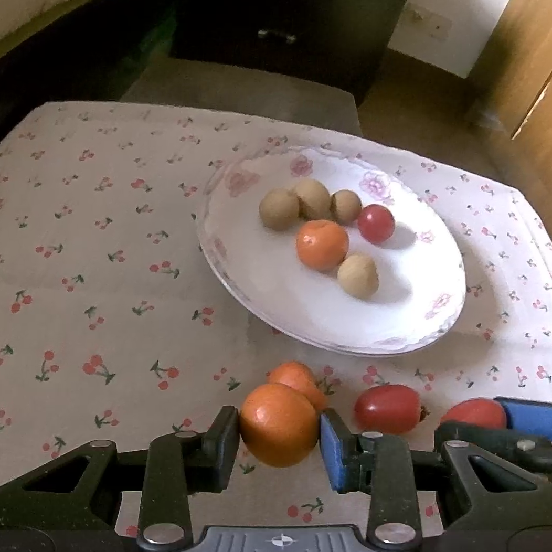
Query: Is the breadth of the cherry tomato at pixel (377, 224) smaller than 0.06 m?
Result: Yes.
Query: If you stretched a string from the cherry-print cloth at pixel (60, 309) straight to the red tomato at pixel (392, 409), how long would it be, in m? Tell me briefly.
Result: I'd say 0.19 m.
